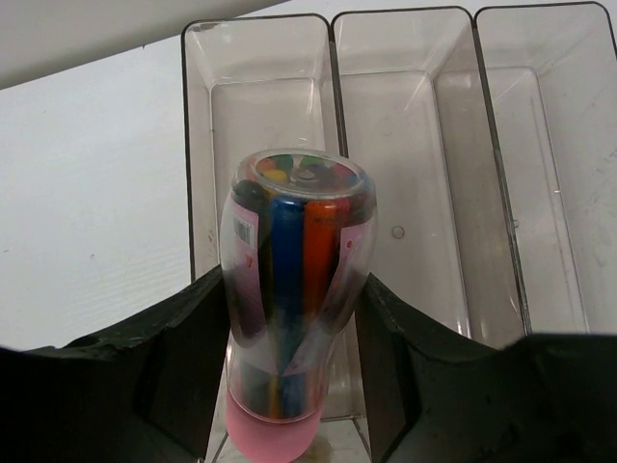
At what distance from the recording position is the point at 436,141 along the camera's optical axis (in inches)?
9.92

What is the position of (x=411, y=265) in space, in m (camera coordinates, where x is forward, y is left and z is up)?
(0.239, -0.065, -0.019)

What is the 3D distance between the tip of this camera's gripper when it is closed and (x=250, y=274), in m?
0.039

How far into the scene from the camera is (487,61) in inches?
9.99

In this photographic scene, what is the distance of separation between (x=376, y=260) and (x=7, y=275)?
0.227 metres

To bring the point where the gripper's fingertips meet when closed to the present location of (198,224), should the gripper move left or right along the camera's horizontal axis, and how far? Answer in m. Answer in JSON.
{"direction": "left", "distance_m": 0.047}

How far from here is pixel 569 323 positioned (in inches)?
9.40

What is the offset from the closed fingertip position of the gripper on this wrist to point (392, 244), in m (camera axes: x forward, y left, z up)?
(0.091, -0.059, 0.011)

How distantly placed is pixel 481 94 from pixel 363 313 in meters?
0.145

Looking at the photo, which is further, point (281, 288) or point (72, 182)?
point (72, 182)

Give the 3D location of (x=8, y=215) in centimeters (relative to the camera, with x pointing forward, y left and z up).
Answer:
(23.4, 18.8, 1.2)

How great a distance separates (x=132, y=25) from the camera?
0.242 metres

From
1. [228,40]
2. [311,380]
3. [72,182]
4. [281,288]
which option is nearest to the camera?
[281,288]

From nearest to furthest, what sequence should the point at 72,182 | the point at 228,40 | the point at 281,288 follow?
1. the point at 281,288
2. the point at 228,40
3. the point at 72,182

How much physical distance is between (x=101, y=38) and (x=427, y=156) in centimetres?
22.6

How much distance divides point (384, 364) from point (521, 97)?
249 mm

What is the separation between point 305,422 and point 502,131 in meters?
0.225

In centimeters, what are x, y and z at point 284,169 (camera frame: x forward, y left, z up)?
(11.7, 0.7, 2.0)

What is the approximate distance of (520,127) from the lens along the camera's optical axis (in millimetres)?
258

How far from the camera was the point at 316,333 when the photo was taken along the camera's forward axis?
0.123 m

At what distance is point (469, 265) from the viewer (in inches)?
9.40

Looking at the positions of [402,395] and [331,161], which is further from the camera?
[331,161]

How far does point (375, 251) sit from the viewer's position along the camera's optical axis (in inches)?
9.41

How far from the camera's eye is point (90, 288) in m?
0.230

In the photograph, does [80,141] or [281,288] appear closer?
[281,288]

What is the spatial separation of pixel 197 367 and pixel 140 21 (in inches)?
9.27

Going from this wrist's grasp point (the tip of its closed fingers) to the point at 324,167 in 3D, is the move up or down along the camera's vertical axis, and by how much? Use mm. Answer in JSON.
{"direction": "up", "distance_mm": 39}
